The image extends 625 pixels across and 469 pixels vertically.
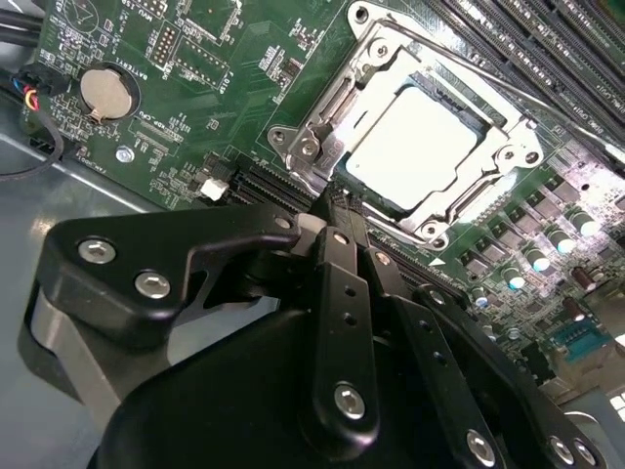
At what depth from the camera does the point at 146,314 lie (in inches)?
2.55

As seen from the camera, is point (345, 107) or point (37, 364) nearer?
point (37, 364)

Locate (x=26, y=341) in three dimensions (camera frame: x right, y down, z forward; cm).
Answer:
(-5.7, 2.2, 7.7)

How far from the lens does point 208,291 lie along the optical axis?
96 millimetres

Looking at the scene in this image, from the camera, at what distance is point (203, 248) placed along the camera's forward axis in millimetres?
85

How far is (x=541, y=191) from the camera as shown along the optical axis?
17.4 centimetres

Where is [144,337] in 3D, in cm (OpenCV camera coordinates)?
(-2.9, 1.8, 6.7)

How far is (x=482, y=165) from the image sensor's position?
0.163 metres

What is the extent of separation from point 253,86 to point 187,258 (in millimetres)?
97

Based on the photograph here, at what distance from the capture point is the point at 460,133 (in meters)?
0.154

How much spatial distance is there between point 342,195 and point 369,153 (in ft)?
0.071

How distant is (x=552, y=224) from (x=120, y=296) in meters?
0.190

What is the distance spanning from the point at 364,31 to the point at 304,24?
0.073ft

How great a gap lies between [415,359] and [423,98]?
4.05 inches

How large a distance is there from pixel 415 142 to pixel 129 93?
115mm

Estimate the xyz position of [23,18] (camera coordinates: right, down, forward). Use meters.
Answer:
(-0.114, -0.086, 0.153)

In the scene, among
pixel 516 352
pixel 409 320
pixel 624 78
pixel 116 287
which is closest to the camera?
pixel 116 287

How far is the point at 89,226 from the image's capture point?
74 millimetres

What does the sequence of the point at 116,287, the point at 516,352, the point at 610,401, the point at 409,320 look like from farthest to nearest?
the point at 516,352, the point at 610,401, the point at 409,320, the point at 116,287

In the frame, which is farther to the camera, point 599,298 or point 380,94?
point 599,298

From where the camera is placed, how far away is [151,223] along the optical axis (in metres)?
0.084

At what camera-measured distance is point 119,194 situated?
17.8 cm
